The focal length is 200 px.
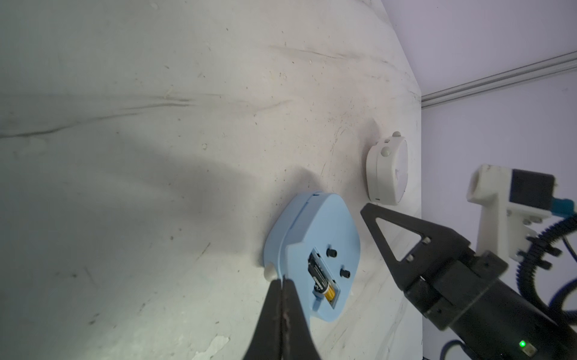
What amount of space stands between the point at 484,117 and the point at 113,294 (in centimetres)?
85.2

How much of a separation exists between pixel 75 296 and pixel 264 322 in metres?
0.09

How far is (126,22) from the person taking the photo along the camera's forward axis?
0.11 meters

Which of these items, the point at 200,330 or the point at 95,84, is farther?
the point at 200,330

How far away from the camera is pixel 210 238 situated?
14.1 cm

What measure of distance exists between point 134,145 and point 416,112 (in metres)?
0.69

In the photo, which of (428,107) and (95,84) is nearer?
(95,84)

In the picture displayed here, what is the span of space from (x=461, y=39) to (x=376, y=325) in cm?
63.3

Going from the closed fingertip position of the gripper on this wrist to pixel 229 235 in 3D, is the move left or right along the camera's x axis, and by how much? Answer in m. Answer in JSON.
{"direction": "left", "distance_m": 0.041}

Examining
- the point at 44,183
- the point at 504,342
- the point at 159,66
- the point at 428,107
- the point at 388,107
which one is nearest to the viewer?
the point at 44,183

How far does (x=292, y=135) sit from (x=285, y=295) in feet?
0.49

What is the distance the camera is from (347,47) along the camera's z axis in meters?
0.30

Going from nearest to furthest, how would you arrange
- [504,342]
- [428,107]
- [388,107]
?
[504,342], [388,107], [428,107]

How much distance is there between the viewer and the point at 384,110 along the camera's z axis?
1.328 ft

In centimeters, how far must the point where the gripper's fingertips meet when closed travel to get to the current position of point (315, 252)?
7.3

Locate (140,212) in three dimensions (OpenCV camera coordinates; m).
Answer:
(-0.080, 0.019, 0.114)

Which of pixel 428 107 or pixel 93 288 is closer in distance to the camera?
pixel 93 288

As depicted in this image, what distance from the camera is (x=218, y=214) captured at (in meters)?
0.15

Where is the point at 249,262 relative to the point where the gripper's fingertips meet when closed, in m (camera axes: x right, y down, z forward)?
(-0.027, 0.013, 0.067)

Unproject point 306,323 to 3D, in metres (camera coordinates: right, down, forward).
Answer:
(0.008, 0.046, 0.069)

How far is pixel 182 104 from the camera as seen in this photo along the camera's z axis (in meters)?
0.13

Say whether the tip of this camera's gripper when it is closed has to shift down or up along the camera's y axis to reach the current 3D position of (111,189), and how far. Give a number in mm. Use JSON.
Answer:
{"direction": "up", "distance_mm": 45}

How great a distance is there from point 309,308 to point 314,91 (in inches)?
8.12

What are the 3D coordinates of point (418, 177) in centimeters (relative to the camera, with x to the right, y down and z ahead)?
(38.3, 0.0, 57.4)

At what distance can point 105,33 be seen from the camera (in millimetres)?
107

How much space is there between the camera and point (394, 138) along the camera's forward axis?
0.31m

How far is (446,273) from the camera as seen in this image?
15.7 centimetres
